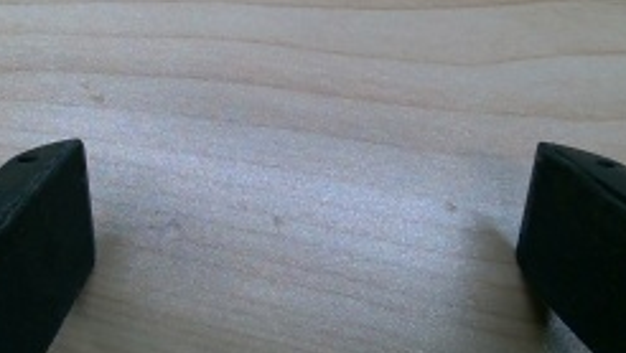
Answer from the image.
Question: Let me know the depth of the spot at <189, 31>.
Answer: Around 12.2 cm.

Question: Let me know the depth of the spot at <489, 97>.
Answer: Around 12.1 cm.

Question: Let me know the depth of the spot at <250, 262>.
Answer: Around 10.1 cm.

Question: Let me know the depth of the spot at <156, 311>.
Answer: Around 9.5 cm.

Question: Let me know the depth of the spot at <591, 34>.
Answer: Around 13.1 cm.

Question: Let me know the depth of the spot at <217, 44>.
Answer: Around 12.1 cm.

